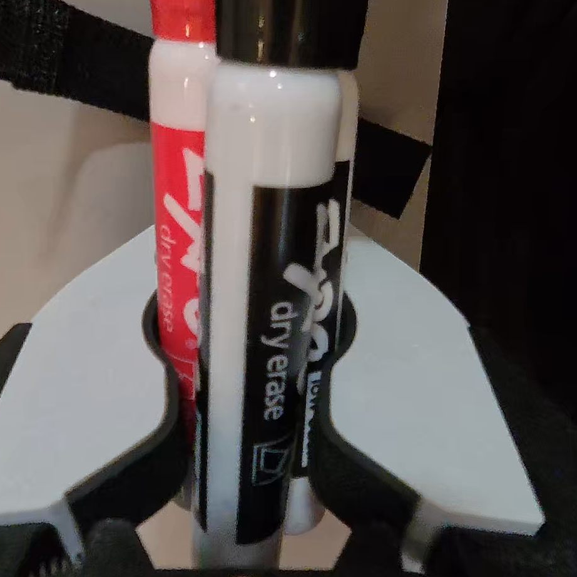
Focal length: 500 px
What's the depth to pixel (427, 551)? 0.068 m.
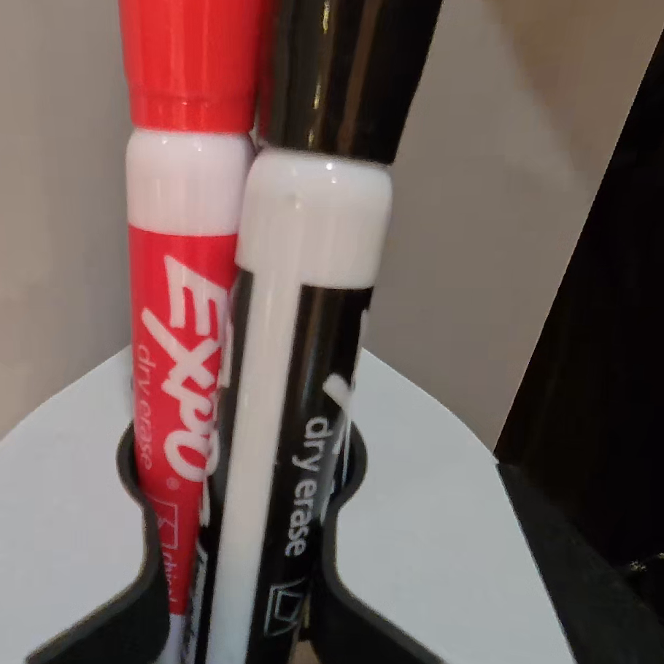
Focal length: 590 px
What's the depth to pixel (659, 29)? 0.186 m.
